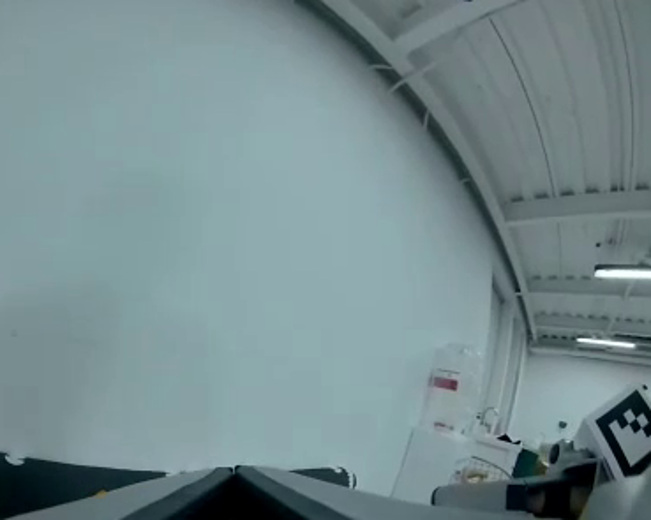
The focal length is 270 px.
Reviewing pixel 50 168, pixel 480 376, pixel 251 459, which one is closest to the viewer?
pixel 50 168

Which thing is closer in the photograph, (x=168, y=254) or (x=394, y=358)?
(x=168, y=254)

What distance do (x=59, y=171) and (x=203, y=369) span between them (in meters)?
0.603

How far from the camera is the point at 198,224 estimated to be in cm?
64.2

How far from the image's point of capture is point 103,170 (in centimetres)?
49.1

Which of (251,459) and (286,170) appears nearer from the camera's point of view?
(251,459)

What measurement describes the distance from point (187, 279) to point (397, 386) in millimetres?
1082

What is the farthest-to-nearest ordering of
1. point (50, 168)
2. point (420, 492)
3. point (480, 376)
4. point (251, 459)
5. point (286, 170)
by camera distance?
point (480, 376)
point (420, 492)
point (286, 170)
point (251, 459)
point (50, 168)

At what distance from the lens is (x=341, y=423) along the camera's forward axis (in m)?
0.909

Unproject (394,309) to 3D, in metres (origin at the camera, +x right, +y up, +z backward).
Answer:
(0.317, -0.213, -1.241)

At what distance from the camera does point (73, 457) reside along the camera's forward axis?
28.9 cm

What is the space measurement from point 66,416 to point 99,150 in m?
0.638

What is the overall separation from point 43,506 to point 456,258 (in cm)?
234.0

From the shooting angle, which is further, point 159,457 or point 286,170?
point 286,170

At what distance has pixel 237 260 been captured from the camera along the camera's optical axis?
70.5cm

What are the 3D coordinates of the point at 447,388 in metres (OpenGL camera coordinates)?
(0.700, -0.650, -1.366)

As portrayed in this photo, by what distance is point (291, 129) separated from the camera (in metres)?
0.961

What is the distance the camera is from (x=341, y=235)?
1040 mm

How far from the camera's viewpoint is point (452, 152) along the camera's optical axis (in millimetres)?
2184

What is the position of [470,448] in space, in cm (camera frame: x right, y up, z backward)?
(87.4, -94.8, -123.8)

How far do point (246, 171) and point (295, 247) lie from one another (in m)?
0.276

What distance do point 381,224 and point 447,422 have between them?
42.07 inches

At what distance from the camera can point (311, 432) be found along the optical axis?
79.5cm
